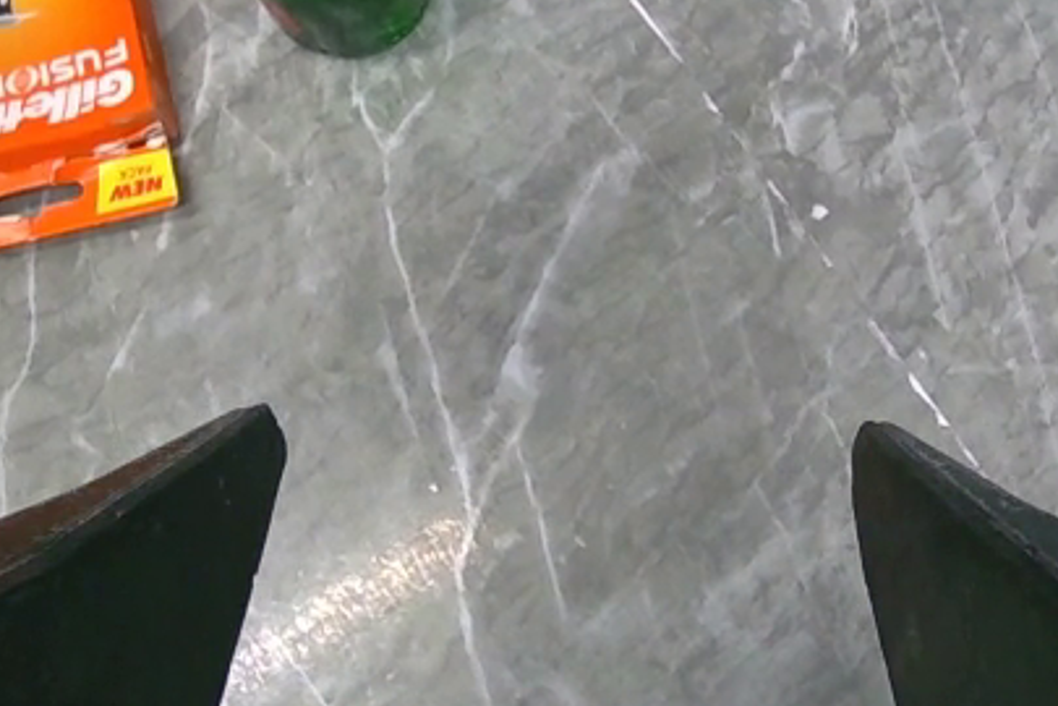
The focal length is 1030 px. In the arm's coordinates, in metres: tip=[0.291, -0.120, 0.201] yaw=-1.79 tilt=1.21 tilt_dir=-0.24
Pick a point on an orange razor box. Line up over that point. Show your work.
Orange razor box: at (6, 116)
Spot straight below the gripper: (560, 563)
Offset right in the image ≈ -0.189 m
Offset up in the image ≈ 0.139 m
Image right, in the arm's axes = (cos(yaw), sin(yaw)) = (cos(-1.79), sin(-1.79)) = (-0.217, -0.976)
Image up, in the arm's axes = (-sin(yaw), cos(yaw)) = (0.976, -0.217)
Move = offset right * image right + offset up * image up = -0.189 * (-0.217, -0.976) + 0.139 * (0.976, -0.217) = (0.177, 0.154) m
Target = tip + move = (0.291, -0.120) + (0.177, 0.154) = (0.468, 0.034) m
Distance to move = sqrt(0.177^2 + 0.154^2) = 0.235 m
Lined up already (within 0.02 m)? 0.235 >= 0.02, so no
